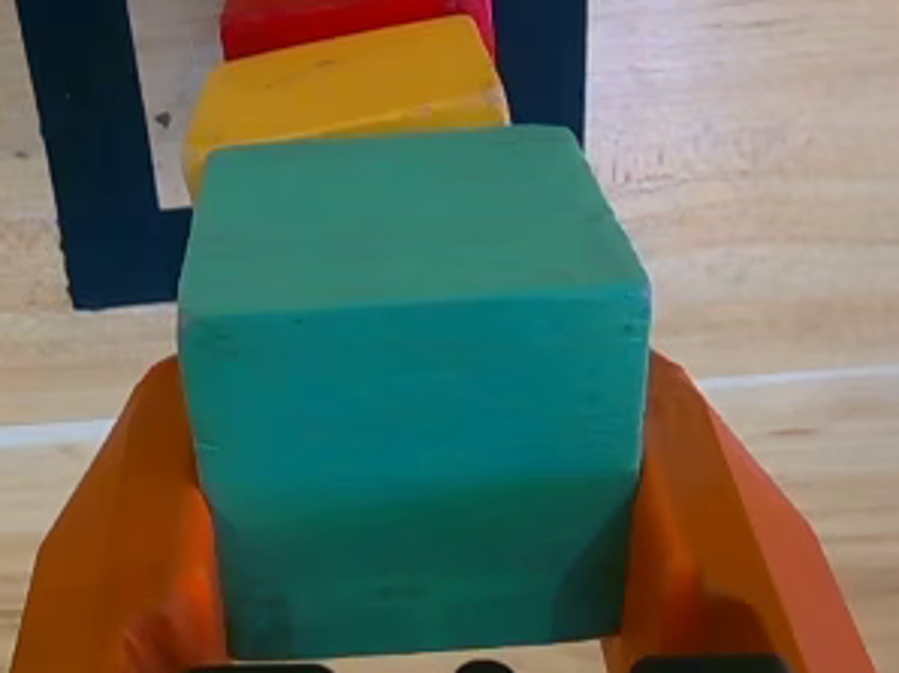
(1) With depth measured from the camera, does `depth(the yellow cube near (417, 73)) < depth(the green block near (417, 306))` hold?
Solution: no
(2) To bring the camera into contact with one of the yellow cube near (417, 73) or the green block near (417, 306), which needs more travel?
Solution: the yellow cube
